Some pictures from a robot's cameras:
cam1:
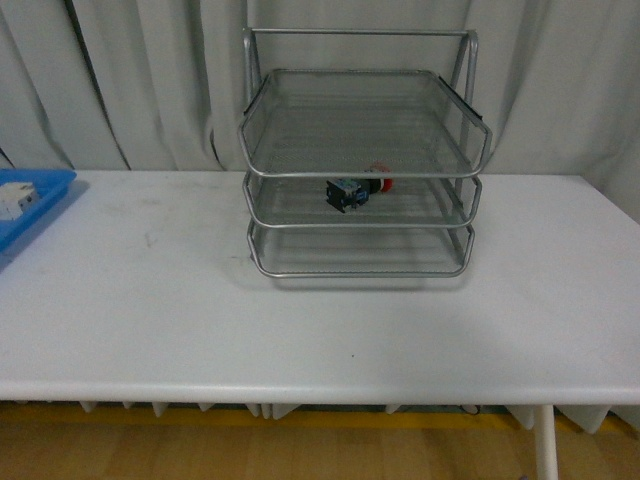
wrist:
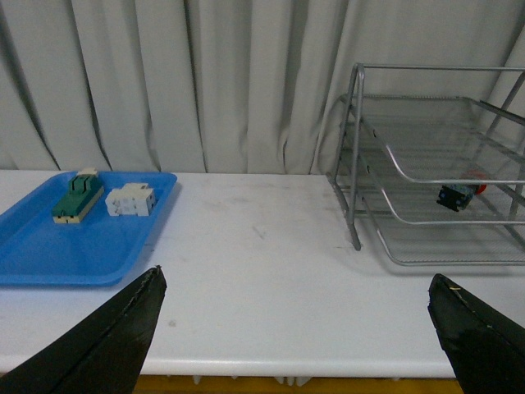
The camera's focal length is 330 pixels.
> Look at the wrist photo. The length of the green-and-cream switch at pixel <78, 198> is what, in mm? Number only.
117
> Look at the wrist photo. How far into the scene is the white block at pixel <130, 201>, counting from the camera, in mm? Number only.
582
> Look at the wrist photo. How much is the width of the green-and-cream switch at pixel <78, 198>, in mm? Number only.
55
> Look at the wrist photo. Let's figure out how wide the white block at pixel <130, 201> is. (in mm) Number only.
84
